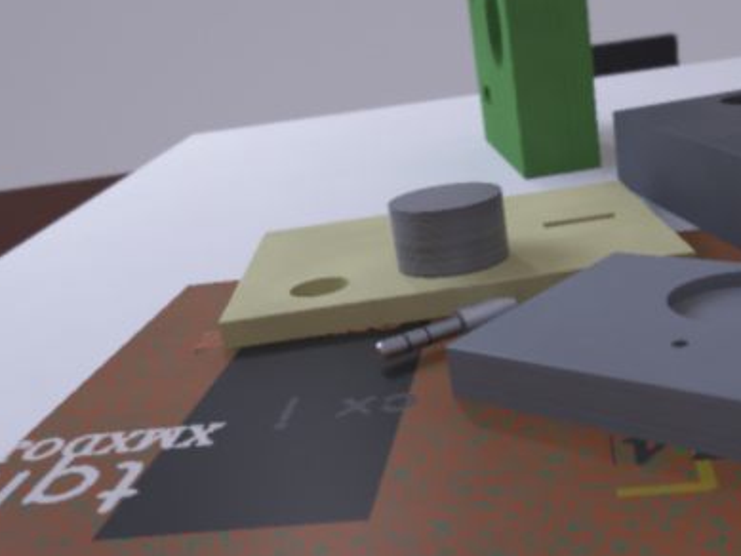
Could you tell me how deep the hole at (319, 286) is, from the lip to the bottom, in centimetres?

0.5

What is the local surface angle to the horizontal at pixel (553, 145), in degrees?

90

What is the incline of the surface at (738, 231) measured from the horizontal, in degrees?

90

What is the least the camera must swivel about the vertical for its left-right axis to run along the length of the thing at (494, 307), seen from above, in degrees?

27

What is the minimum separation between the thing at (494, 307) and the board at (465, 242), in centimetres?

1.2

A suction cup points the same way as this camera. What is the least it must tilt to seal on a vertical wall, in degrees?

16

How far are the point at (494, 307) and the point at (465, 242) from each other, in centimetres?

3.9

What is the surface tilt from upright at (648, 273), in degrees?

90

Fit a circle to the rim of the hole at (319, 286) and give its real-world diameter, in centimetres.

2.3

